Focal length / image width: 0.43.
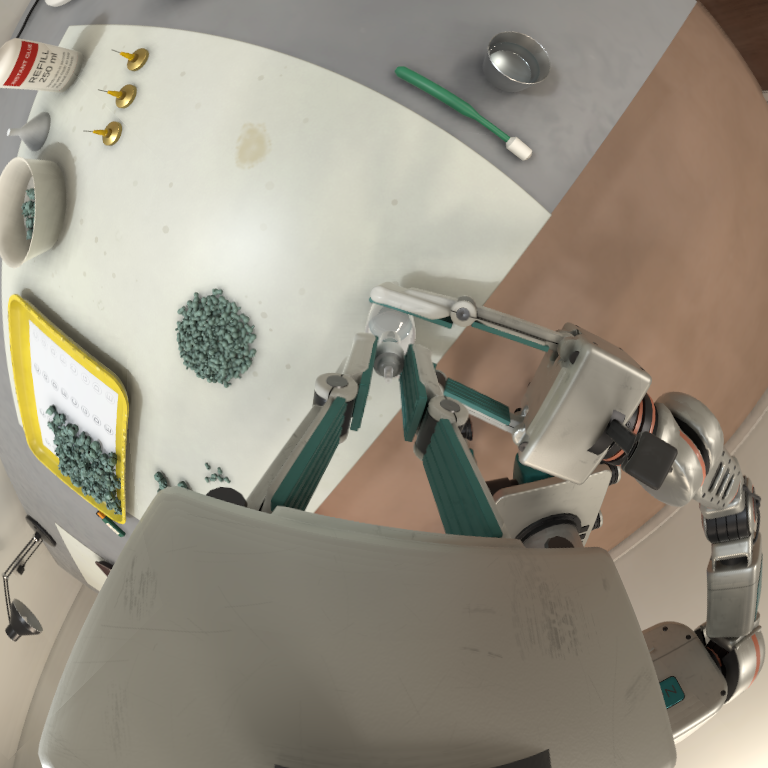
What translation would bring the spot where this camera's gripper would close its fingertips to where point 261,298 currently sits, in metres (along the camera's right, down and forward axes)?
(-0.108, -0.068, 0.091)

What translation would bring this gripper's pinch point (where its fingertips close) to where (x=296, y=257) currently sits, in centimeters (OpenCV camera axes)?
(-7.3, -9.6, 7.3)

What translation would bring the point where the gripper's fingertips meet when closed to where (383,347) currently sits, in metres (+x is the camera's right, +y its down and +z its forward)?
(-0.003, -0.014, 0.008)

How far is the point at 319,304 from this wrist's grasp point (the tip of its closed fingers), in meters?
0.124

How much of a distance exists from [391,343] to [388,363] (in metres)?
0.017

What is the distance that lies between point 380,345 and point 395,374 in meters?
0.021

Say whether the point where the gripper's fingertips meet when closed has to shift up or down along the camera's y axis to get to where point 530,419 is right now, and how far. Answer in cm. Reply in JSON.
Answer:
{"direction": "down", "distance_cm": 3.1}

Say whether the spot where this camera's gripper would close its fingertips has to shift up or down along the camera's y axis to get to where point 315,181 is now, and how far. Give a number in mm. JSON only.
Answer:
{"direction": "up", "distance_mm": 149}

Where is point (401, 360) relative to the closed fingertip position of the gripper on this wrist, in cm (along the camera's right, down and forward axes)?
(0.7, -0.6, 0.5)

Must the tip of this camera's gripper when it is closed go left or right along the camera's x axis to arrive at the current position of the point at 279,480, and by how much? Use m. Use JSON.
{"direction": "left", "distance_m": 0.029}

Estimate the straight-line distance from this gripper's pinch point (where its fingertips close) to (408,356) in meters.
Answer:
0.014

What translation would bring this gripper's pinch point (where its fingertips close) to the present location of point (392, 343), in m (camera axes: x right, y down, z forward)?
(0.002, -0.017, 0.012)

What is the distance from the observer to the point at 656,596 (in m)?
1.262

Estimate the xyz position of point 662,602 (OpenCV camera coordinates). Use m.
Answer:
(1.770, 1.389, 1.197)

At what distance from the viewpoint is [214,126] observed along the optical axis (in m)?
0.185

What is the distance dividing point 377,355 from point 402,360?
0.046 feet

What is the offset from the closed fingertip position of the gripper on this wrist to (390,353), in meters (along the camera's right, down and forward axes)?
(0.001, -0.010, 0.003)

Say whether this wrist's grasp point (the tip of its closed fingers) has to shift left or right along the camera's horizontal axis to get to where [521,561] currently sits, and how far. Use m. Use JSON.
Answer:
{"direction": "right", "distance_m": 0.023}

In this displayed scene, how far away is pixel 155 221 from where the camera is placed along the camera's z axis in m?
0.223

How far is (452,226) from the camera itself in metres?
0.230
